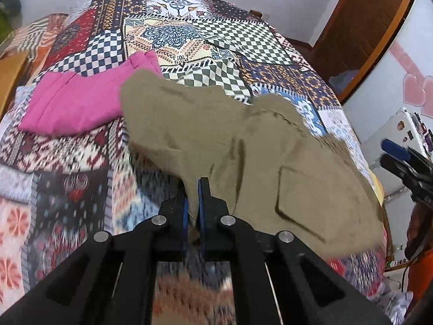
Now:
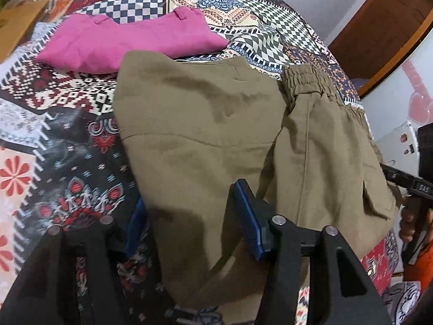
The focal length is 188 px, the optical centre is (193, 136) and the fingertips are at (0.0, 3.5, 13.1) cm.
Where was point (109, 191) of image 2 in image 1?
[79, 231]
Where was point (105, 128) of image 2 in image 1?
[75, 185]
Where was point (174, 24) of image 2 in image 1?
[127, 75]
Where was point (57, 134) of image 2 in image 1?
[42, 190]
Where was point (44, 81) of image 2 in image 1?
[28, 145]
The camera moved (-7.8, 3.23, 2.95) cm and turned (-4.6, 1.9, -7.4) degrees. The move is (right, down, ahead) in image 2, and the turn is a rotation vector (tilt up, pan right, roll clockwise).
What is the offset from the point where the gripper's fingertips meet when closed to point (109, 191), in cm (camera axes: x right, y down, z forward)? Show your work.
Match in image 1: (79, 231)
Lens distortion: too large to triangulate
Depth by eye ≈ 13.7 cm
Right of the camera ≈ -6.9 cm
Down from the camera ≈ 4.5 cm
Offset = (right, down, depth) − fingertips = (-6.9, 4.5, 13.7) − (0.0, 3.5, 13.1) = (-6.9, 1.0, 0.6) cm
Between the fingers? no
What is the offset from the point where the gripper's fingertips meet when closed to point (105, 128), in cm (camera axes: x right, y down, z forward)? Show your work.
Match in image 1: (75, 185)
Lens distortion: too large to triangulate
Depth by eye ≈ 16.7 cm
Right of the camera ≈ -8.4 cm
Down from the camera ≈ -0.8 cm
Offset = (right, down, depth) − fingertips = (-8.4, -0.8, 16.7) − (0.0, 3.5, 13.1) = (-8.4, -4.3, 3.6) cm
Between the fingers? no
